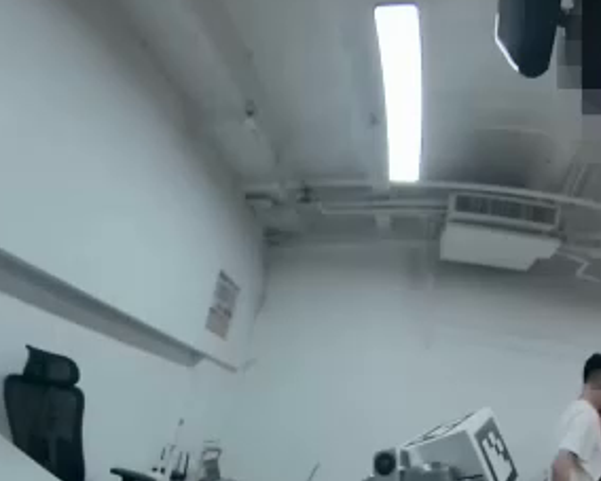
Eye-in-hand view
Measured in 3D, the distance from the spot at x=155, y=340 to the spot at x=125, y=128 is 4.7 ft.
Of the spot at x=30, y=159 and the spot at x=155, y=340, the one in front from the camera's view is the spot at x=30, y=159.
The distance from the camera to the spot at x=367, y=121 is 8.2 ft.
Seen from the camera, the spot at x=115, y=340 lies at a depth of 5.7 ft.
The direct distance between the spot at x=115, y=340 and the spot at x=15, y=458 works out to 4.1 ft.
